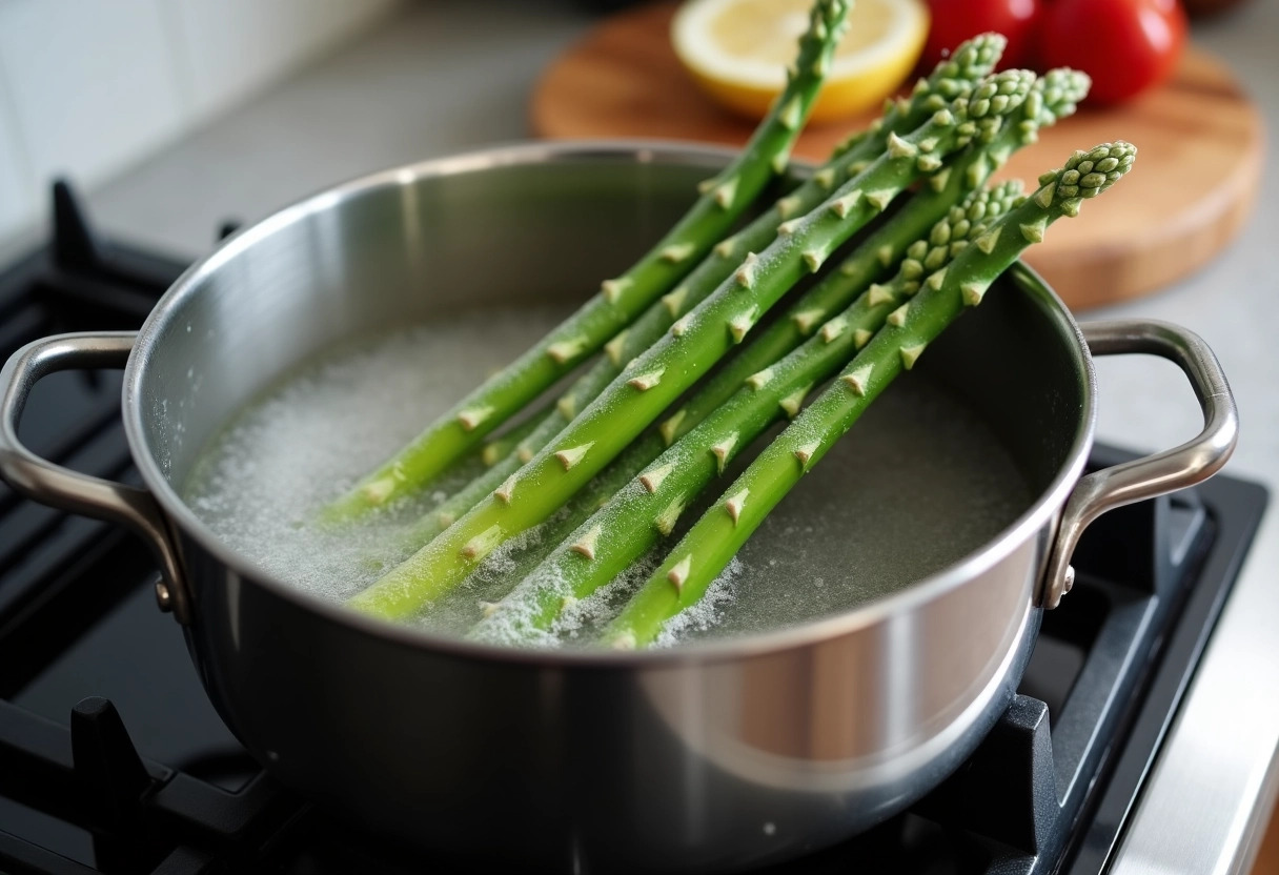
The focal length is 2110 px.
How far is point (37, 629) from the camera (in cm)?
59.5
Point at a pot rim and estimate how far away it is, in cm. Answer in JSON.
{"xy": [528, 654], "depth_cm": 43.7}
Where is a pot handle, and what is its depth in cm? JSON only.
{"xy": [1156, 465], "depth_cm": 49.1}
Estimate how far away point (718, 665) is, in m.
0.438
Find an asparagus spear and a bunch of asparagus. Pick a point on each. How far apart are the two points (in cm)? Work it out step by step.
Asparagus spear: at (687, 352), depth: about 54.4 cm
Bunch of asparagus: at (709, 320), depth: about 54.6 cm
Offset across the image: about 1.0 cm
Depth offset = 54.6 - 54.4 = 0.2 cm
Straight-line distance = sqrt(offset across the image^2 + depth offset^2) = sqrt(1.0^2 + 0.2^2) = 1.0 cm
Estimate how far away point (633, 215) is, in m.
0.640
